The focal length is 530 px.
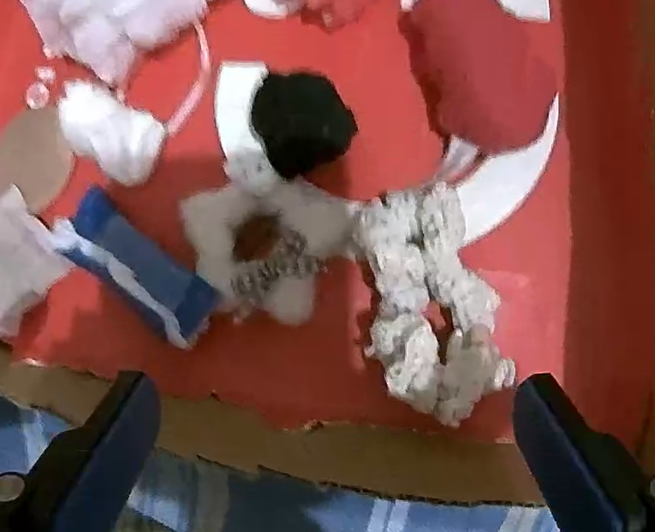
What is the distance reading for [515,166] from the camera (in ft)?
0.616

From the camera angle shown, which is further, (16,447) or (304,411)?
(16,447)

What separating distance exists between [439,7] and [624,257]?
4.41 inches

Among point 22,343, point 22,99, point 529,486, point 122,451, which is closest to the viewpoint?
point 122,451

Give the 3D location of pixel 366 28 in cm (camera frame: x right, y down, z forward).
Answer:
(1.6, -10.0, 20.6)

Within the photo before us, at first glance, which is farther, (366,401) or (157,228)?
(157,228)

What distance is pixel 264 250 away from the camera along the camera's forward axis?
185 mm

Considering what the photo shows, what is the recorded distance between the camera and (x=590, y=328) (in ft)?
0.553

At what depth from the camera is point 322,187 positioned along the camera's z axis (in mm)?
197

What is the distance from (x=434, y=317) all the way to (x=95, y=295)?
0.443 feet

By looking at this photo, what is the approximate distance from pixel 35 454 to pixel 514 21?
26.6 centimetres

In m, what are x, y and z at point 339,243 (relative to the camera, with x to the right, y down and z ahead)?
(0.004, -0.008, 0.182)

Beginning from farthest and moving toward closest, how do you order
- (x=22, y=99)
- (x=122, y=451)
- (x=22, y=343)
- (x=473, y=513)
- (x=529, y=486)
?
(x=22, y=99)
(x=22, y=343)
(x=473, y=513)
(x=529, y=486)
(x=122, y=451)

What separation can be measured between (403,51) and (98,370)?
179mm

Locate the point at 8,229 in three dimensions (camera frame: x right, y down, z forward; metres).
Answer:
(-0.136, -0.014, 0.196)

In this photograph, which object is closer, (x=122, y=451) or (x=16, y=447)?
(x=122, y=451)

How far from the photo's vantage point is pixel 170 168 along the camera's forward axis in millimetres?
207

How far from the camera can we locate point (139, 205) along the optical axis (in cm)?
20.7

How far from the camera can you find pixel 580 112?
0.601 feet

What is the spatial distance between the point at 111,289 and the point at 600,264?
18.7 cm

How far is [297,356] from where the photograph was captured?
0.188m

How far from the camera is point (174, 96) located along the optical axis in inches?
8.32

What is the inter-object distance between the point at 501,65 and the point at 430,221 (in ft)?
0.195
